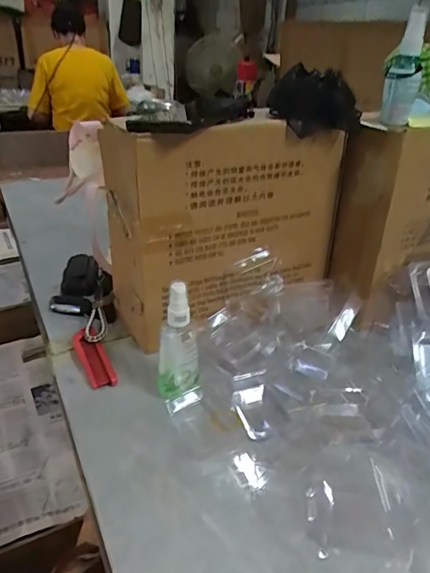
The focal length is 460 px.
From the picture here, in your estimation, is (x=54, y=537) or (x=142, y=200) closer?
(x=142, y=200)

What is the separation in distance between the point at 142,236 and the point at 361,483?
0.336m

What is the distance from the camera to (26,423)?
0.944m

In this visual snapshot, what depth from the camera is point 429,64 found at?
2.068 feet

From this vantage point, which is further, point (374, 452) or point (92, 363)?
point (92, 363)

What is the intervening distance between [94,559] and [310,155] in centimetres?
61.8

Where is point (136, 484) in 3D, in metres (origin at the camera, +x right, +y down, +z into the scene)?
(-0.071, 0.178, 0.413)

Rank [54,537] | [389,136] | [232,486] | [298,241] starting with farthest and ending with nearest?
1. [54,537]
2. [298,241]
3. [389,136]
4. [232,486]

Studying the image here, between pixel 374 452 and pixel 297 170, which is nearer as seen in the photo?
pixel 374 452

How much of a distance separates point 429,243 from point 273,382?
302mm

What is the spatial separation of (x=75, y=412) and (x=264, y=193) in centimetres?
33.3

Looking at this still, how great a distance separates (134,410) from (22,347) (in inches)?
31.54

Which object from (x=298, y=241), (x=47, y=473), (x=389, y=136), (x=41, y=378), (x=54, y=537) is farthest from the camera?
(x=41, y=378)

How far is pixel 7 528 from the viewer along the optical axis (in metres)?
0.738

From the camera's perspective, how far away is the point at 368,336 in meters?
0.625

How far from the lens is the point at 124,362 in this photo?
1.899 ft

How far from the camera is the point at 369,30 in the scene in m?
1.345

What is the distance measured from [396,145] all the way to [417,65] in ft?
0.301

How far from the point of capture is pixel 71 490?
2.679ft

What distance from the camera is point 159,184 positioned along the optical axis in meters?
0.486

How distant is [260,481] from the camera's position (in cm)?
41.8

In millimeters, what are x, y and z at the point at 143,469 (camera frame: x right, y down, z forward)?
(-66, 170, 427)

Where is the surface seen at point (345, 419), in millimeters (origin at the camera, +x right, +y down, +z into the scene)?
(138, 141, 485)
